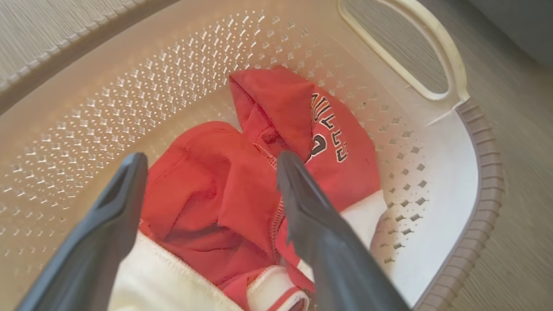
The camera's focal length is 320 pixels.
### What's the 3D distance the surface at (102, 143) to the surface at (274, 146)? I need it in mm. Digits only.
142

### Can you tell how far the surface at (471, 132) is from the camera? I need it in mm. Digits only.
221

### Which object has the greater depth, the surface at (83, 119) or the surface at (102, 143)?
surface at (102, 143)

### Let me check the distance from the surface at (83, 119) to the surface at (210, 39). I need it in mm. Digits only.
115

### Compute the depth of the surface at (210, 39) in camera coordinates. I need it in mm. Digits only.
249

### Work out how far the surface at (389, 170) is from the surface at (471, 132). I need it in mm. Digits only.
76

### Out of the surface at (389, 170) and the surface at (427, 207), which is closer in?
surface at (427, 207)

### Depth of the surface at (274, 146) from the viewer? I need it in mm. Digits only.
258

